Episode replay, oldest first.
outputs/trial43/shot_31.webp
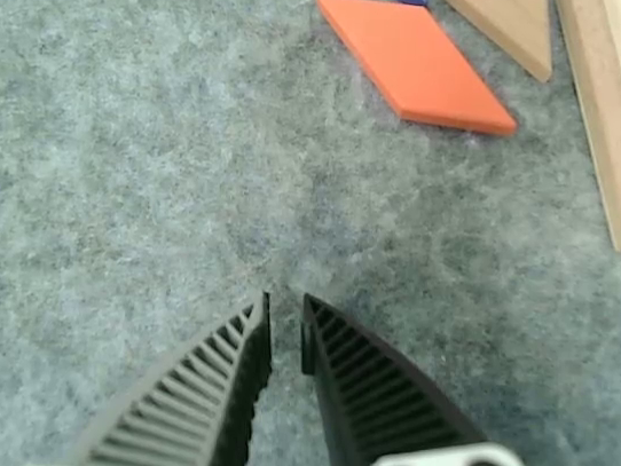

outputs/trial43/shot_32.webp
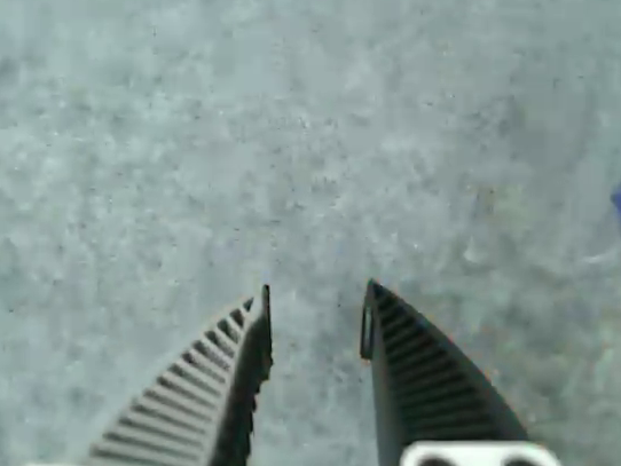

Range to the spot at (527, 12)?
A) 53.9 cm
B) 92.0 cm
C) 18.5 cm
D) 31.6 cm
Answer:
C)
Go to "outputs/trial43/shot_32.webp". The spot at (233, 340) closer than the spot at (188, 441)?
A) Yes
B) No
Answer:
B)
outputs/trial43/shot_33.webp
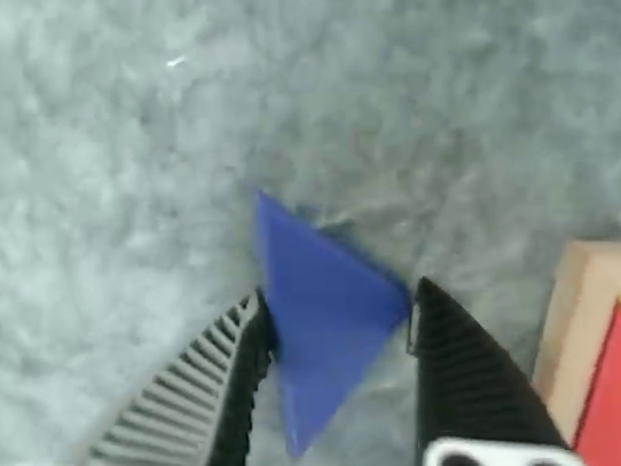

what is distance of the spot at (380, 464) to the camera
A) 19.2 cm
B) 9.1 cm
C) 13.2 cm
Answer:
C)
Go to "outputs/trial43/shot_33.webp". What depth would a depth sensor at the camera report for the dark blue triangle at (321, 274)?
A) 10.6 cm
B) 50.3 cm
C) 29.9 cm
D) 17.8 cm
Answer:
A)
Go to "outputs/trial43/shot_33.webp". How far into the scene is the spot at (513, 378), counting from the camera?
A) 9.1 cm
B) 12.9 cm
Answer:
A)
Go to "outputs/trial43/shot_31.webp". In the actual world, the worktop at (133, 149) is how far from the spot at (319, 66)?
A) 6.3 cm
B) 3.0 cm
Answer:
A)
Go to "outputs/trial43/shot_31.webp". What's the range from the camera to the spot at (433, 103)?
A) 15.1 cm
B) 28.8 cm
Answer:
A)
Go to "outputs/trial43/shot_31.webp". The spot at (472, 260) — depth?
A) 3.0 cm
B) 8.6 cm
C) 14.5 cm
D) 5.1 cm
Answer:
C)
